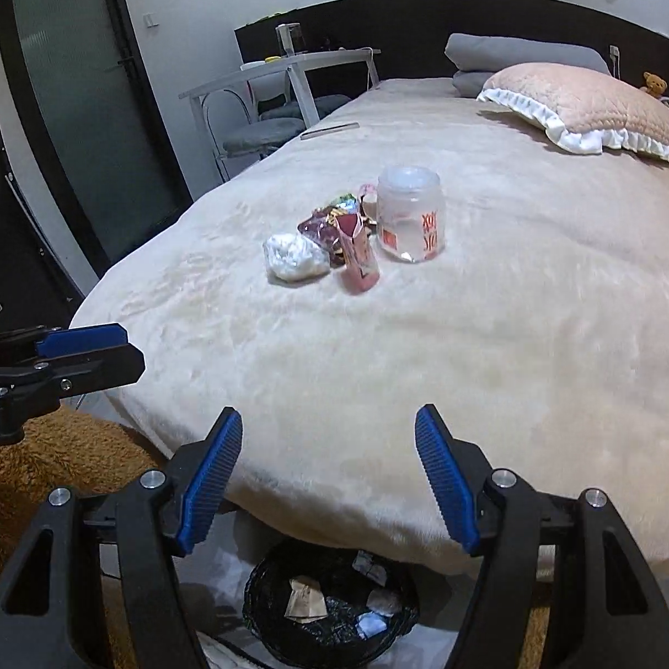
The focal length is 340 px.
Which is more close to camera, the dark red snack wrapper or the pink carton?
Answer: The pink carton
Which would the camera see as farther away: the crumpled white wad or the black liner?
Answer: The black liner
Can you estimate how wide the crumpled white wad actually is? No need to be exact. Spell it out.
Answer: Sixty-one millimetres
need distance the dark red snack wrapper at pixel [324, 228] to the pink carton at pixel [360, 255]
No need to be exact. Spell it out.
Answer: Seventy-four millimetres
